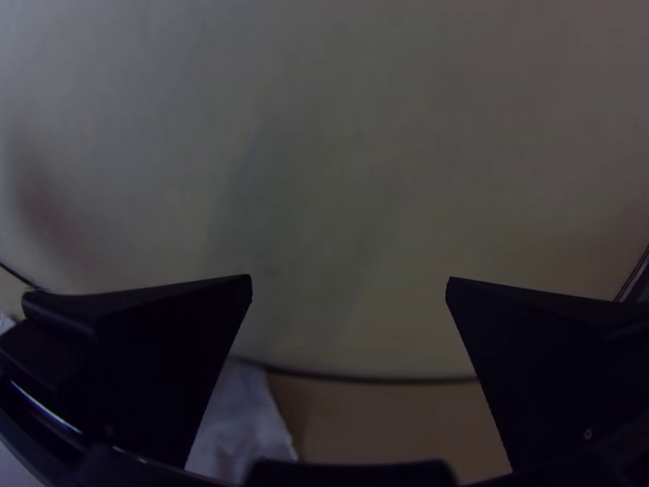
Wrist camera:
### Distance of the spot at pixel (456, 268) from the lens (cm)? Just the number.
29.1

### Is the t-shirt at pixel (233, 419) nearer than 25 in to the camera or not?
Yes.

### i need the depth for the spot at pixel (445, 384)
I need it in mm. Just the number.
396

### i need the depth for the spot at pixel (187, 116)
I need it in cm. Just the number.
22.5

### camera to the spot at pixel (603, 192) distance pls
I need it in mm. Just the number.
220

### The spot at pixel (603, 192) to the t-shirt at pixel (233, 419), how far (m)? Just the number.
0.499

